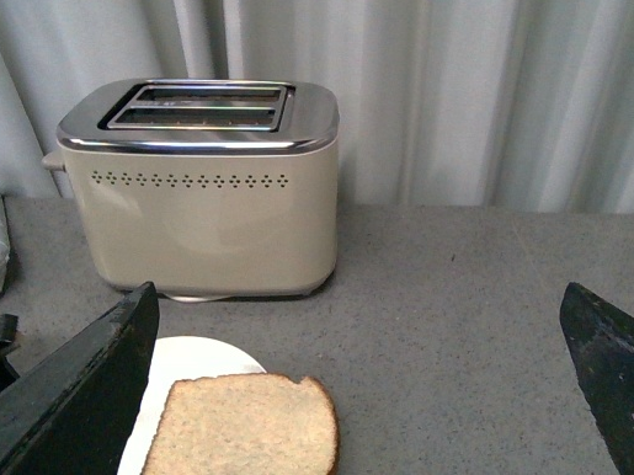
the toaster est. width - 236 millimeters
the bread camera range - 355 millimeters
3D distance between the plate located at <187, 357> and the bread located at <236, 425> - 93 millimeters
